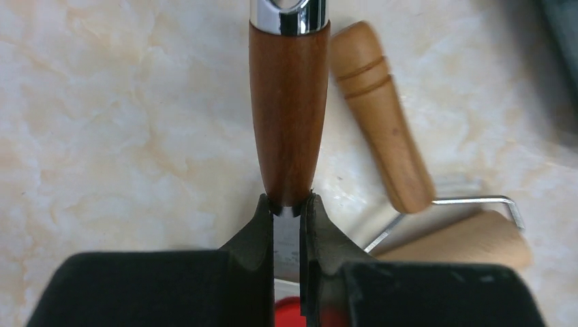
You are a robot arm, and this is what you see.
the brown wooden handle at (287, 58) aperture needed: 2.3 cm
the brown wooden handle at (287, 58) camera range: 7.9 cm
